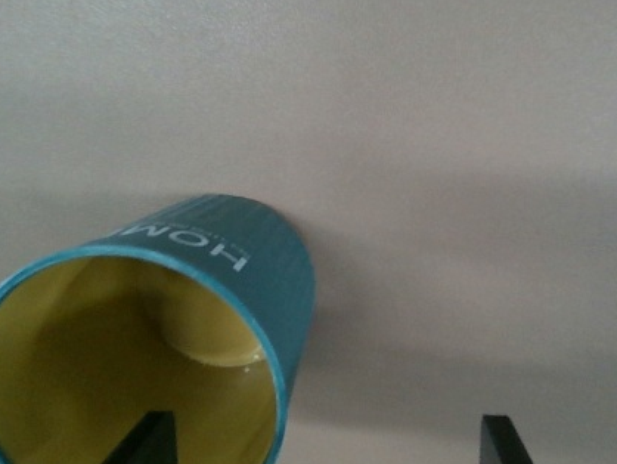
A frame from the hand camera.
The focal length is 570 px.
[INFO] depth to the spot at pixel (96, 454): 181 millimeters
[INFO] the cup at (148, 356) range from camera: 231 millimeters
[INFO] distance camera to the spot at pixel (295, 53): 214 millimeters
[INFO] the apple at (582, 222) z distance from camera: Not found
